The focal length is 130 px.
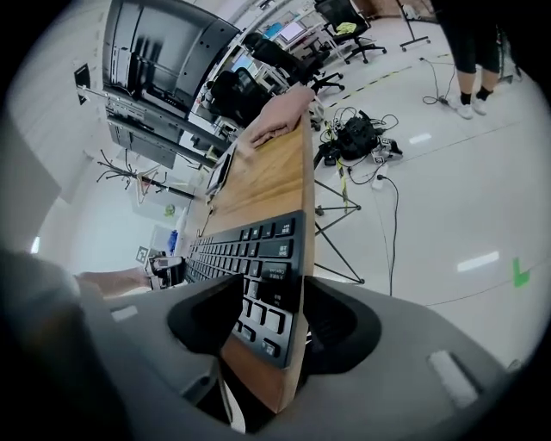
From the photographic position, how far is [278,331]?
0.080 meters

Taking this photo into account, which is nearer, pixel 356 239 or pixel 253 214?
pixel 253 214

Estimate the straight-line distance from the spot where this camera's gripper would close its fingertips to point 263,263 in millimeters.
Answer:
13

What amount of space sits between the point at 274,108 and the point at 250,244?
0.276 m

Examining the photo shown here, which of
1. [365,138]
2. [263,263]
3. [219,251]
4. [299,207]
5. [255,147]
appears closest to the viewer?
[263,263]

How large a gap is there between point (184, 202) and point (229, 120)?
1.447m

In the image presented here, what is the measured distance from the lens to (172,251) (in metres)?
0.999

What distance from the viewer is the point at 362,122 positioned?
707 mm

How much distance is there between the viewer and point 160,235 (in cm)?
103.6

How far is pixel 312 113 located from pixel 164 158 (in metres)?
1.419

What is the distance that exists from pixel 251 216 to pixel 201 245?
0.123 meters

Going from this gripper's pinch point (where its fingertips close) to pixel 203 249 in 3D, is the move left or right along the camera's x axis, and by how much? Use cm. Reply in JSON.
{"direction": "left", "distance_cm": 12.0}

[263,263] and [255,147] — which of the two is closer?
[263,263]

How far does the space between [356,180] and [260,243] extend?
916 mm

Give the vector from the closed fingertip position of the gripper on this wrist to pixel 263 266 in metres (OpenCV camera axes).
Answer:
(-0.003, -0.010, 0.002)

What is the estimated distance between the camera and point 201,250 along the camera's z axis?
21.9 cm

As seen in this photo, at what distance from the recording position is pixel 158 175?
1001 mm

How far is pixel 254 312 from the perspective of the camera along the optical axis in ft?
0.323

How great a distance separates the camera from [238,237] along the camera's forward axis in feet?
0.471

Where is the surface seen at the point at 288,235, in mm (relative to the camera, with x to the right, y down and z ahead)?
(11, 15, 107)

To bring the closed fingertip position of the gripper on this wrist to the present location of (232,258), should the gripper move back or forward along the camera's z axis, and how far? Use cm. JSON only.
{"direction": "forward", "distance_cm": 3.2}

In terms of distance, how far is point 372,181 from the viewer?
0.704 meters

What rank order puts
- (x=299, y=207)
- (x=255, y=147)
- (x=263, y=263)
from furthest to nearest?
(x=255, y=147)
(x=299, y=207)
(x=263, y=263)

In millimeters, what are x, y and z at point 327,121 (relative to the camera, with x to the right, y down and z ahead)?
(526, -962, 1092)

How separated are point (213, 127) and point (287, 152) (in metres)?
3.530

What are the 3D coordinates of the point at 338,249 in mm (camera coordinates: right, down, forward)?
(402, 206, 767)

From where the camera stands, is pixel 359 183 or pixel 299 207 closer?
pixel 299 207
